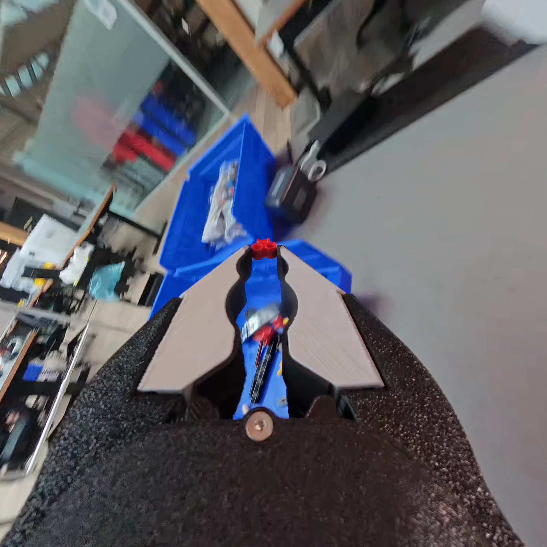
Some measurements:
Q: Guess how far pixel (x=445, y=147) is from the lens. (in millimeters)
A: Roughly 273mm.
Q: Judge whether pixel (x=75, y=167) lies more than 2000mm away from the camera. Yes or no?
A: yes
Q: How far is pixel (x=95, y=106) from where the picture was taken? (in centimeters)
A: About 359.2cm.
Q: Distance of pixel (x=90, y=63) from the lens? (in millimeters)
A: Estimated at 3141mm.
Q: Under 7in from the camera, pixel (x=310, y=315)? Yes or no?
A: yes
